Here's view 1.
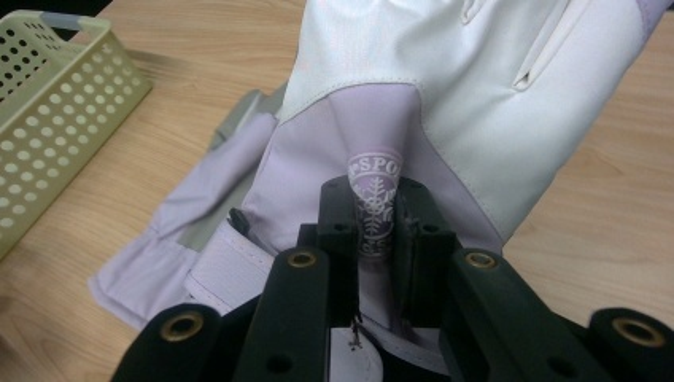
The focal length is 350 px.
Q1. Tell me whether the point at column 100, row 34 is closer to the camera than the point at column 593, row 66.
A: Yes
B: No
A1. B

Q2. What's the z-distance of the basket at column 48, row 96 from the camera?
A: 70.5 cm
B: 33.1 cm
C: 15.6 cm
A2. B

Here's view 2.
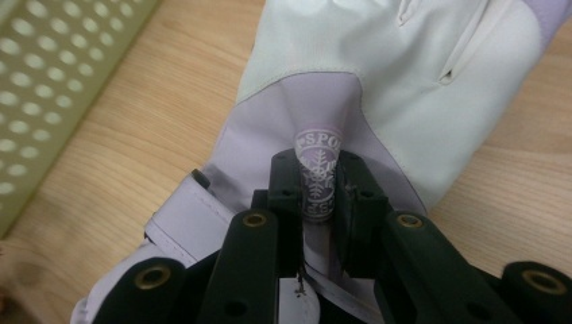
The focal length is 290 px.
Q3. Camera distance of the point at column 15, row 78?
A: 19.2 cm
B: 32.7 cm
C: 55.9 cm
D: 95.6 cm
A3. A

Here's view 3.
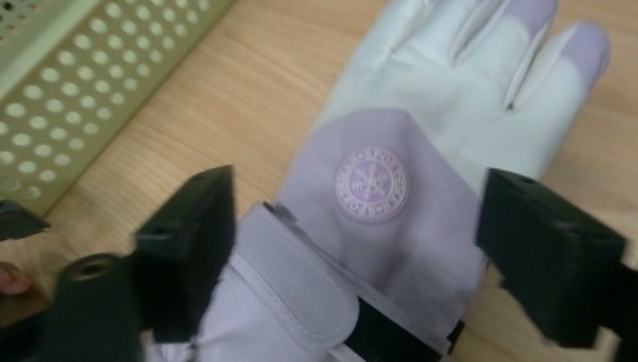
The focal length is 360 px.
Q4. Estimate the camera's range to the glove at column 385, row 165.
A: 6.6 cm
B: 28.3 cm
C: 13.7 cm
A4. C

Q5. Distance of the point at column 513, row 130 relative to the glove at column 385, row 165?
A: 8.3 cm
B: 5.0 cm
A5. B

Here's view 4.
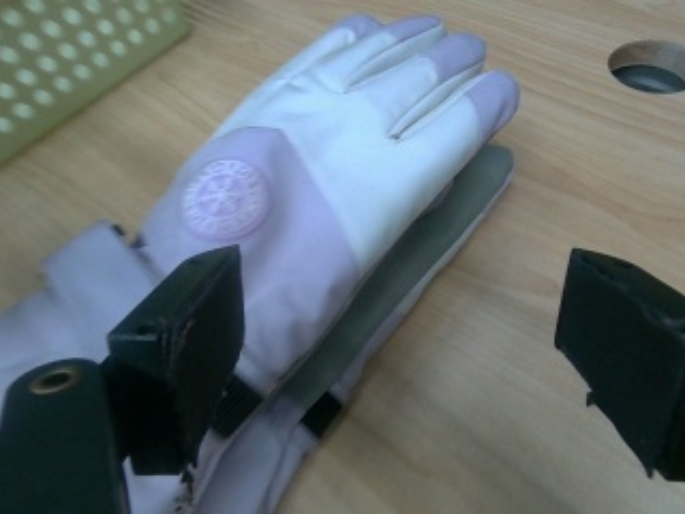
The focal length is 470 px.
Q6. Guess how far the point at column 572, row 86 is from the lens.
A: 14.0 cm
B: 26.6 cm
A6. B

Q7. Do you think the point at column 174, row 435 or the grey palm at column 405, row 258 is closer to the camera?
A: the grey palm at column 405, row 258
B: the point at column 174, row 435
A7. B

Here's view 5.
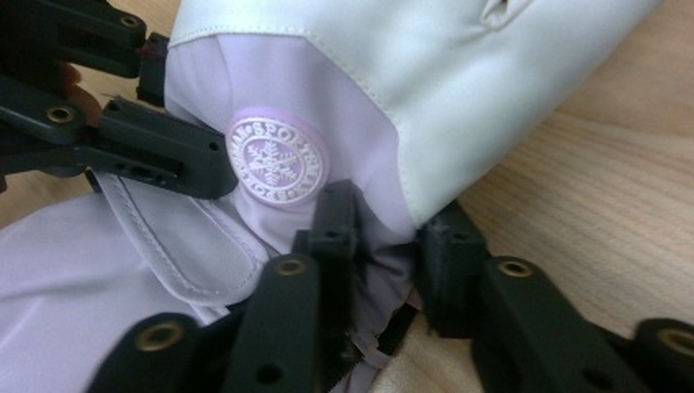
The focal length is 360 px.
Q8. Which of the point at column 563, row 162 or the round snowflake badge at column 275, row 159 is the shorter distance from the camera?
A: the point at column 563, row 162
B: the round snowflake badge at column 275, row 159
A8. B

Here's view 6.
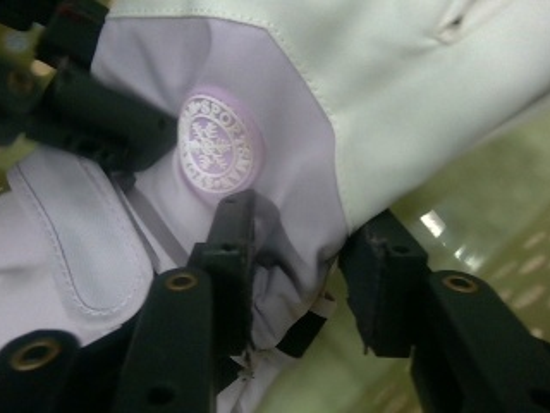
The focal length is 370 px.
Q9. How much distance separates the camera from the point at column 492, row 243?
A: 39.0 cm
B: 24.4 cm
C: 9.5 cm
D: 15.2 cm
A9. D

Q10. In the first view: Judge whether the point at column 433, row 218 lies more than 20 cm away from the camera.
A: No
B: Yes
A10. A

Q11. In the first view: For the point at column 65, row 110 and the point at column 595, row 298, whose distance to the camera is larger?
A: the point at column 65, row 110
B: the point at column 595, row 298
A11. A

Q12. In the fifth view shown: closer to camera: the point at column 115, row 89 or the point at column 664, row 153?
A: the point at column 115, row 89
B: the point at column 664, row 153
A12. B

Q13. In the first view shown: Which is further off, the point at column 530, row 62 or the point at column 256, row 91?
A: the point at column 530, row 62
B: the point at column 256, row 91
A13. B

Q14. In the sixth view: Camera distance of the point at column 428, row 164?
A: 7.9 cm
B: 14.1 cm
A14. A

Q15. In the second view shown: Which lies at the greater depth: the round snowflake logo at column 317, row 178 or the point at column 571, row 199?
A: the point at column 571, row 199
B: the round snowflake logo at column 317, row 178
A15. A

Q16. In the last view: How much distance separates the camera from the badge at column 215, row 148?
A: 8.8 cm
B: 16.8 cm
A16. A

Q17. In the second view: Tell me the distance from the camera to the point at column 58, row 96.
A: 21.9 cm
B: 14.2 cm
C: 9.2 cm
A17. A

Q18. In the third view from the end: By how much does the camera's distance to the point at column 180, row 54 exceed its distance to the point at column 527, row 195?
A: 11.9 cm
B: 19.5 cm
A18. A

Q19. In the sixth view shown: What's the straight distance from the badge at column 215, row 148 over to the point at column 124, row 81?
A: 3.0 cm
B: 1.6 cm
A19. A

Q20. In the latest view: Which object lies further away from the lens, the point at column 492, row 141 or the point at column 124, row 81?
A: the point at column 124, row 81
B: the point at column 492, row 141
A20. B

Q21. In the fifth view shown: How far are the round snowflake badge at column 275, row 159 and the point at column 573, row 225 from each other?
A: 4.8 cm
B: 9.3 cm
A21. B

